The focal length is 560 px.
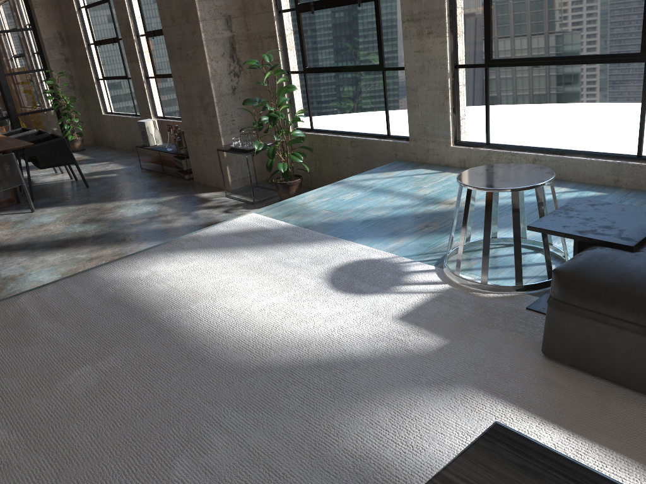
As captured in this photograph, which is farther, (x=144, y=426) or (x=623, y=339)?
(x=144, y=426)

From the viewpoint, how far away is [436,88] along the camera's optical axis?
15.2 ft

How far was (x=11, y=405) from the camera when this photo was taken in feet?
7.22

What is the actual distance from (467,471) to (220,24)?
5935 mm

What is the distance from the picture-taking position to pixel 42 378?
2.36 meters

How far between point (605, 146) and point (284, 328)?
8.80 ft

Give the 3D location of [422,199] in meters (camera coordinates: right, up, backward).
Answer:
(0.72, 0.31, -4.03)

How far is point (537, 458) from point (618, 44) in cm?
323

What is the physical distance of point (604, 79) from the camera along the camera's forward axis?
3689mm

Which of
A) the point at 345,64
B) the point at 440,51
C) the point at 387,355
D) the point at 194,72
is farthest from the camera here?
the point at 194,72

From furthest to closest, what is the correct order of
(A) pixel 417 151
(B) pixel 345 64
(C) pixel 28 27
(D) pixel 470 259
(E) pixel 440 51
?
(C) pixel 28 27 > (B) pixel 345 64 > (A) pixel 417 151 > (E) pixel 440 51 > (D) pixel 470 259

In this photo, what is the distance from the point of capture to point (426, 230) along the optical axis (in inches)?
135

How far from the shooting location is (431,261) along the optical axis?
3.01 meters

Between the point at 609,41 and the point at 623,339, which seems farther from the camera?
the point at 609,41

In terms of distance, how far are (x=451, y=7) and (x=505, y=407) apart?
3465 mm

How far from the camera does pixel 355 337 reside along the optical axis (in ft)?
7.77

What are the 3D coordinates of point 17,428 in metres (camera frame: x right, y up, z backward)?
(-1.12, -0.69, -2.05)

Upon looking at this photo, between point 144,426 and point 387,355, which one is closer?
point 144,426

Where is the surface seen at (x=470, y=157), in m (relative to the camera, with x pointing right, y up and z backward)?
(1.21, 0.69, -4.61)

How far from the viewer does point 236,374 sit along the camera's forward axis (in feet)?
7.30

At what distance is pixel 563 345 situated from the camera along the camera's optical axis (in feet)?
6.53

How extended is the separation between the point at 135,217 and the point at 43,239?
940 mm

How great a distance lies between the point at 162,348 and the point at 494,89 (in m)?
3.21
